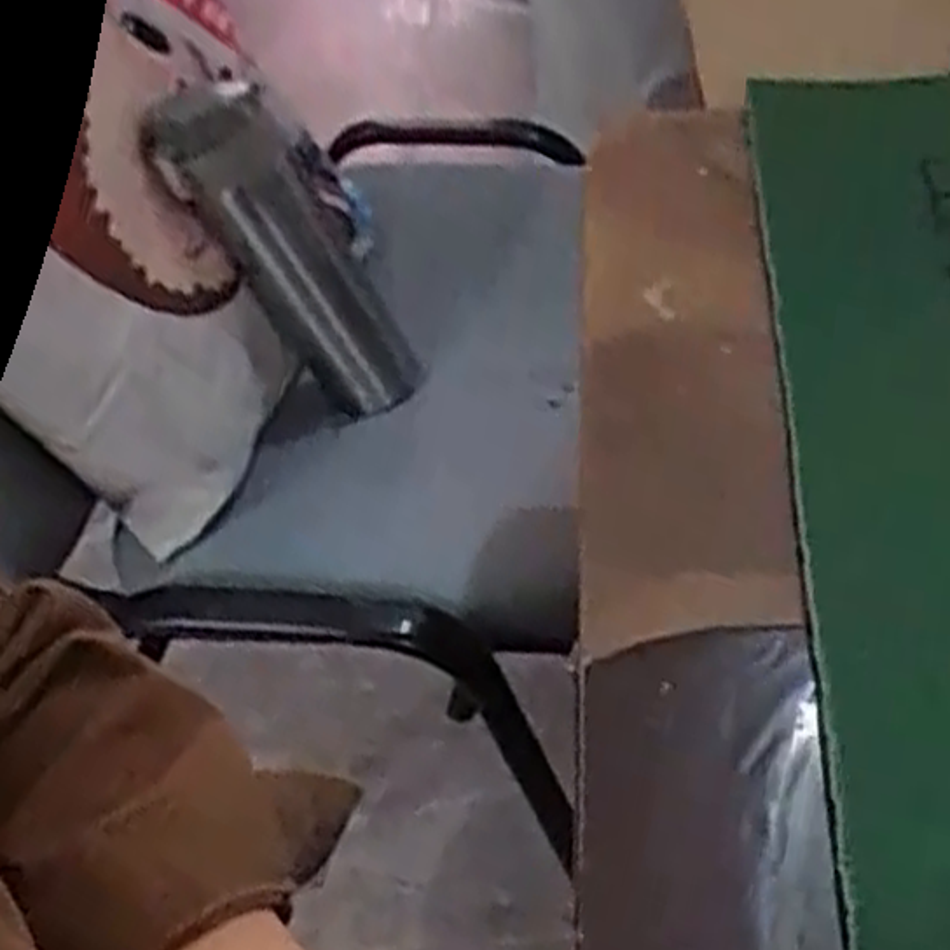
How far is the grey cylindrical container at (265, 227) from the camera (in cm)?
81.8
